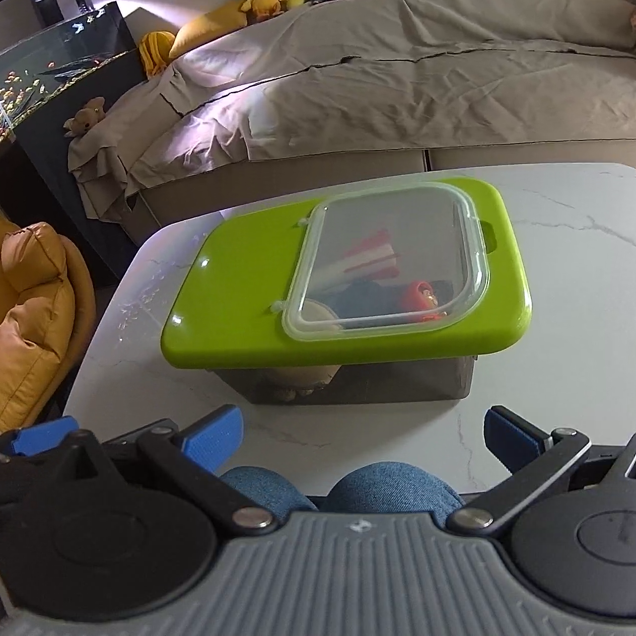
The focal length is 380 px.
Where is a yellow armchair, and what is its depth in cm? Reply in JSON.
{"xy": [49, 321], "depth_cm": 64.1}
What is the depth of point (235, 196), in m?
1.204
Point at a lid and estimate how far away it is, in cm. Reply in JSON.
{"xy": [393, 259], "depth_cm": 34.8}
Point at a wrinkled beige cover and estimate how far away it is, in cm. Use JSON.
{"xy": [446, 66], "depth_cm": 101.3}
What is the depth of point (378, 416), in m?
0.423
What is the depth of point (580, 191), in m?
0.580
